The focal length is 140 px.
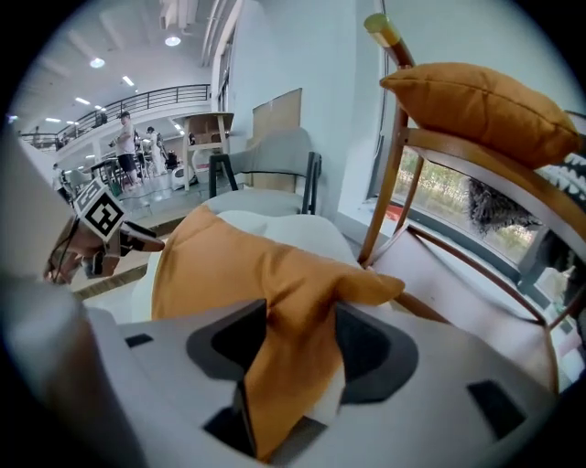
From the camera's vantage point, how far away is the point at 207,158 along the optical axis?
1489mm

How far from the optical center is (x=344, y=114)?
423mm

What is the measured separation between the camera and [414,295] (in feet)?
0.620

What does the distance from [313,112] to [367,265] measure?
719 mm

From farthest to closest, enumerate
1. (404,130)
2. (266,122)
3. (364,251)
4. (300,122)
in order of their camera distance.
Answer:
1. (266,122)
2. (300,122)
3. (364,251)
4. (404,130)

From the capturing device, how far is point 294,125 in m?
0.673

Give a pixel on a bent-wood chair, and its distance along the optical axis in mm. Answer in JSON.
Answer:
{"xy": [403, 137], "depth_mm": 129}

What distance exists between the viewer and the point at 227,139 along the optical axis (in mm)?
1166

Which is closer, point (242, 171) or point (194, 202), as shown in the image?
point (242, 171)

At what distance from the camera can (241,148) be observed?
1.267 meters

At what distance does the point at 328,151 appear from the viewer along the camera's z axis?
55.3 cm

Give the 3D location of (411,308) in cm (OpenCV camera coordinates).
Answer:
(18.2, 12.1, 16.6)

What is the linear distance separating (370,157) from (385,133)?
136 mm

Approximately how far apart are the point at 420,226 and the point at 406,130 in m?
0.605

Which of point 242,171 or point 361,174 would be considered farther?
point 242,171

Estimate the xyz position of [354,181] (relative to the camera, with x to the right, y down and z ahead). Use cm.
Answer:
(26.6, -24.2, 59.0)

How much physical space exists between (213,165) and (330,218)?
0.623 m

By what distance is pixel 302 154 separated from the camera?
0.634 meters
